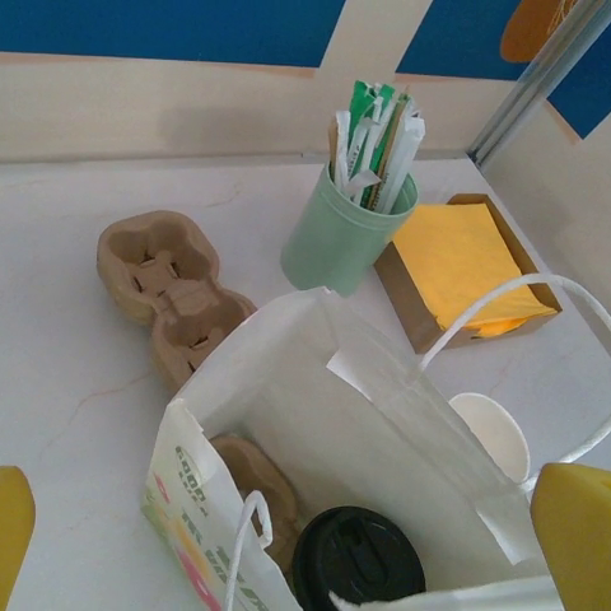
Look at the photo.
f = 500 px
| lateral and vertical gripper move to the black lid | Right 0.049 m / down 0.211 m. |
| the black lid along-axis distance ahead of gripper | 0.151 m. |
